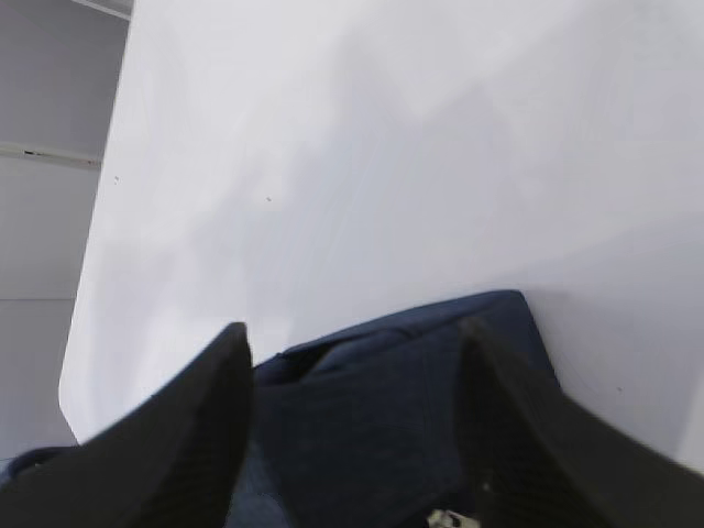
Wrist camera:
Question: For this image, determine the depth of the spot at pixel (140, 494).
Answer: Around 6.1 centimetres.

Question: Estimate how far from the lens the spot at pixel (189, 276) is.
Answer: Around 53.9 centimetres.

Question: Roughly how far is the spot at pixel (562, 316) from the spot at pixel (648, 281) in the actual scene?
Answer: Around 4.3 centimetres.

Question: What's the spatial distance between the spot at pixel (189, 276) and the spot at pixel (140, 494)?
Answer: Around 49.8 centimetres.

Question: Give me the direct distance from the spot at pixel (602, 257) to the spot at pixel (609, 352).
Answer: Around 4.5 centimetres.

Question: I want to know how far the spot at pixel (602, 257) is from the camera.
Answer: Around 26.1 centimetres.

